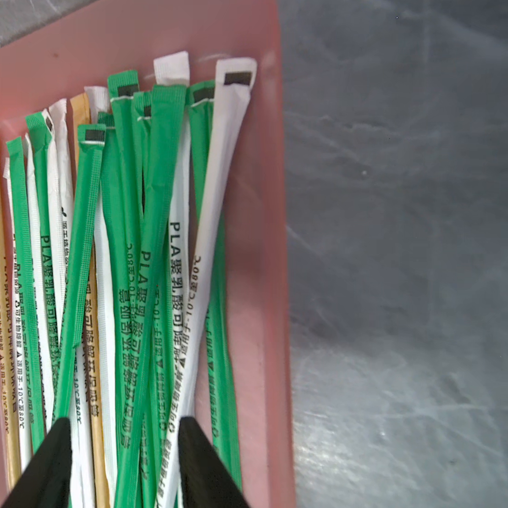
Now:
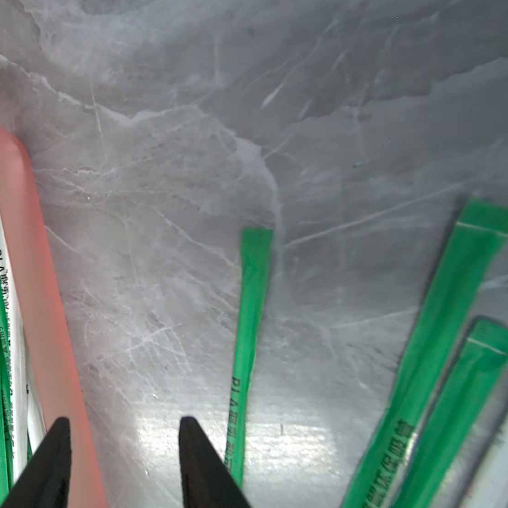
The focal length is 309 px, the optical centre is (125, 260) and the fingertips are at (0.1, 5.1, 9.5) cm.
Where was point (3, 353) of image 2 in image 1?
[157, 367]
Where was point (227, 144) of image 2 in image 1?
out of view
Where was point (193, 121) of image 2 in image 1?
out of view
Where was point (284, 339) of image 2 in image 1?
out of view
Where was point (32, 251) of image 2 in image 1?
[251, 238]
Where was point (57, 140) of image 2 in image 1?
[323, 67]
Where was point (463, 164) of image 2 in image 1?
out of view
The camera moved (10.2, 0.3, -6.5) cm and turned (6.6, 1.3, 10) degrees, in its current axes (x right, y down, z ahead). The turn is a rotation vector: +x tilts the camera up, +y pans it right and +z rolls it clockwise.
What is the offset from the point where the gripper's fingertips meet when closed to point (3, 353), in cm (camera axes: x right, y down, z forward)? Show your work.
Same point in image 1: (157, 367)
Lens distortion: small
With the camera's turn undone = (157, 367) rotated by (-6.6, -1.3, -10) degrees = (173, 401)
Shift in x = 173 - 3 = 170 px
Pixels from centre = 173 - 125 = 48 px
Depth = (focal length * move right - pixels from centre * move ahead) / shift = (309 * 10.2 - 48 * (-6.5)) / 170 = (3151.8 - (-312)) / 170 = 3463.8 / 170 = 20.4 cm
Right of the camera ≈ -8.1 cm
Down from the camera ≈ 5.8 cm
Offset = (right, down, depth) - fingertips = (-8.1, 5.8, 20.4) - (0.1, 5.1, 9.5) = (-8.2, 0.7, 10.9) cm
Between the fingers? no
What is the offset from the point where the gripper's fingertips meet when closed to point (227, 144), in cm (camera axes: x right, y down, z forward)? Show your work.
Same point in image 1: out of view, so can't triangulate
Depth ≈ 15.1 cm
Right of the camera ≈ 5.0 cm
Down from the camera ≈ -5.3 cm
Offset = (right, down, depth) - fingertips = (5.0, -5.3, 15.1) - (0.1, 5.1, 9.5) = (4.9, -10.4, 5.6) cm
Between the fingers? no
